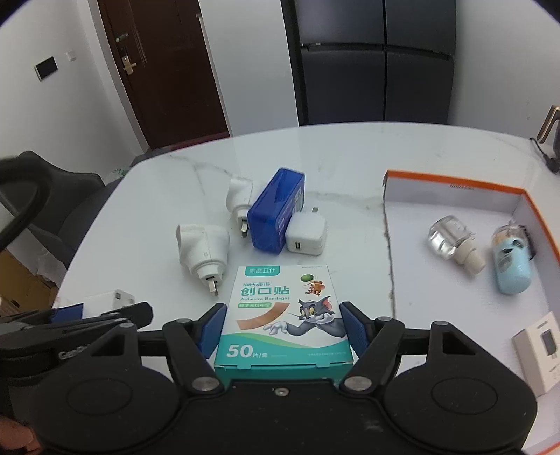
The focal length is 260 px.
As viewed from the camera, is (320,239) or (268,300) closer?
(268,300)

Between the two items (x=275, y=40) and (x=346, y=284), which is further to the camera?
(x=275, y=40)

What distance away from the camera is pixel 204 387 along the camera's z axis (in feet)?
0.179

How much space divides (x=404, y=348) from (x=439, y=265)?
0.211m

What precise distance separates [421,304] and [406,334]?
0.171 meters

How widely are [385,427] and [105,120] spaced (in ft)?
7.752

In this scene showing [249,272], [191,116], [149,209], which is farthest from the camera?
[191,116]

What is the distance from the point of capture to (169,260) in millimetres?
312

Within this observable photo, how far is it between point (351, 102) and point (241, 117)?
550 mm

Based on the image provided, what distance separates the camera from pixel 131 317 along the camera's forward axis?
0.516 ft

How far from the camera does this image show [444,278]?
240 millimetres

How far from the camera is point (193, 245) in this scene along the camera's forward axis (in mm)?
257

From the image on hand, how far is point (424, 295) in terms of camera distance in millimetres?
233

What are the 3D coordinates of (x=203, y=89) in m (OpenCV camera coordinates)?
(-0.633, -1.261, 1.779)

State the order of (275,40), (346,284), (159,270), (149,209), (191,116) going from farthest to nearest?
1. (191,116)
2. (275,40)
3. (149,209)
4. (159,270)
5. (346,284)

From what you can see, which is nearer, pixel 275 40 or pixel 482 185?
pixel 482 185

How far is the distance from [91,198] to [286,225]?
1.188 metres

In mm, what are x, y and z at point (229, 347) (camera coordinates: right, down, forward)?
(-24, 46, 112)

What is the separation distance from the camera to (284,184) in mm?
285

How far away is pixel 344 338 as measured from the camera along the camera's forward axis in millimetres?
115

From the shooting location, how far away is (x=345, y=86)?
1.059 metres

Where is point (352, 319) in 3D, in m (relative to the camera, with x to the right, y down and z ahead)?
(0.032, 0.034, 0.113)

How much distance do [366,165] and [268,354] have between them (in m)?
0.357
